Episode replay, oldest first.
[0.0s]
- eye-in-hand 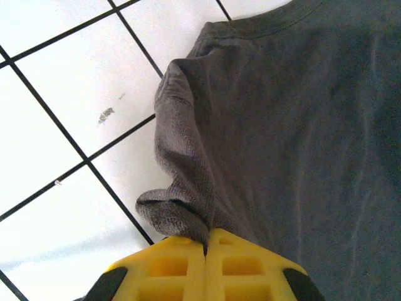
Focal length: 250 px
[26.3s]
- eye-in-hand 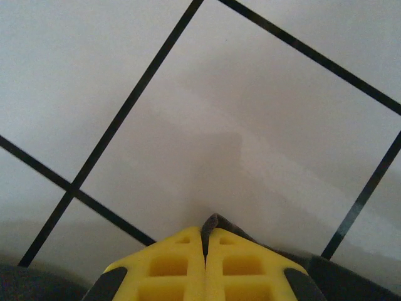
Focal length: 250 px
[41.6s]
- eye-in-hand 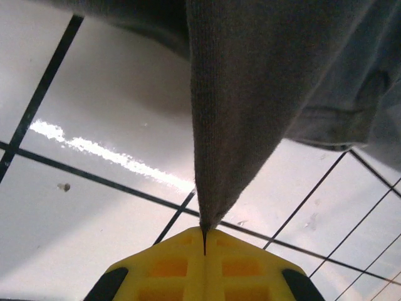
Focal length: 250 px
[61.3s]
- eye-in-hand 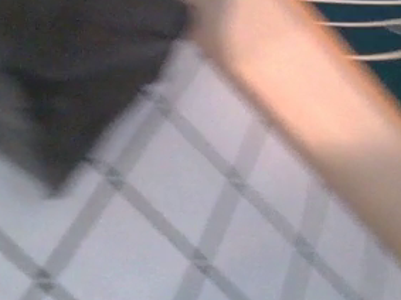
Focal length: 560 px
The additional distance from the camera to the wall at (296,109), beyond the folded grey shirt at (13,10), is 9.1 inches.
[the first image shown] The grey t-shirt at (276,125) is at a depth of 10.5 inches.
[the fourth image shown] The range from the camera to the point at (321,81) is 22.7 inches.
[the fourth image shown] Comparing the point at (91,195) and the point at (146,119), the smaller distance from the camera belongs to the point at (91,195).
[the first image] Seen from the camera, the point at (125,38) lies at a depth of 9.0 inches.
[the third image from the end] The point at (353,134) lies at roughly 3.9 inches from the camera.
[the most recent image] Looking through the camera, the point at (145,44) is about 17.1 inches away.
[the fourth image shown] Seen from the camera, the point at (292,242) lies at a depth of 21.7 inches.
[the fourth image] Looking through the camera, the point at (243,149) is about 21.9 inches away.
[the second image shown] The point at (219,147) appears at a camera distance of 3.9 inches.
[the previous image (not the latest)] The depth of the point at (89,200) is 5.5 inches.
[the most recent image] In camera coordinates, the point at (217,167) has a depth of 20.5 inches.
